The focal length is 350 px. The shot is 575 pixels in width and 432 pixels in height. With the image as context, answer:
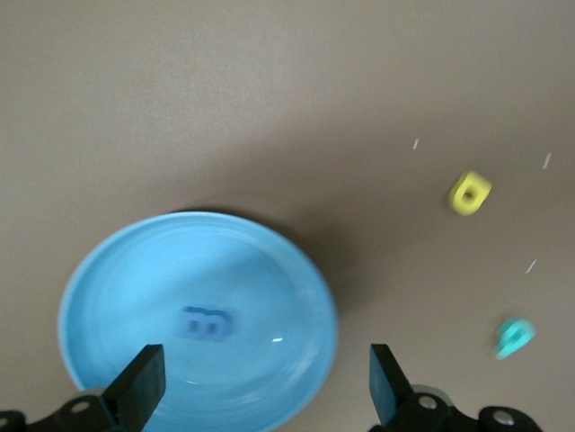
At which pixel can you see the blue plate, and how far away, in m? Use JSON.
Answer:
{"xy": [117, 270], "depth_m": 0.249}

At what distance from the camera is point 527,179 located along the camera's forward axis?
0.892ft

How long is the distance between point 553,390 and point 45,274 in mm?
456

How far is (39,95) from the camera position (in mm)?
227

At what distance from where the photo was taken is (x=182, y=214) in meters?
0.229

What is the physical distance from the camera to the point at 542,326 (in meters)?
0.309

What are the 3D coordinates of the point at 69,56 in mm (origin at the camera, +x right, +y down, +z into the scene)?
(-142, -105, 222)

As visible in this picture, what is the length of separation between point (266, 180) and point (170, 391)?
0.189 meters

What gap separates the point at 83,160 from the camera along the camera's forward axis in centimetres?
24.0

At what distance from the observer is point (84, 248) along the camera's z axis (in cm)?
25.6

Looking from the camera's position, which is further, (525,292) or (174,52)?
(525,292)

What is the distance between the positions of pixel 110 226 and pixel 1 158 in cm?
8.2

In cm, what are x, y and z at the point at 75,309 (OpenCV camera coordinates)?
(-15.2, 6.3, 24.4)

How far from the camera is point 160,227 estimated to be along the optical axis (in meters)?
0.239

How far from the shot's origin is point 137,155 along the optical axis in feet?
0.794

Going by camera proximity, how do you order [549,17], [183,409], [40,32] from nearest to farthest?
1. [40,32]
2. [549,17]
3. [183,409]

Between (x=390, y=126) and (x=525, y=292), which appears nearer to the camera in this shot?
(x=390, y=126)

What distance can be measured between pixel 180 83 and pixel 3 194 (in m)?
0.147
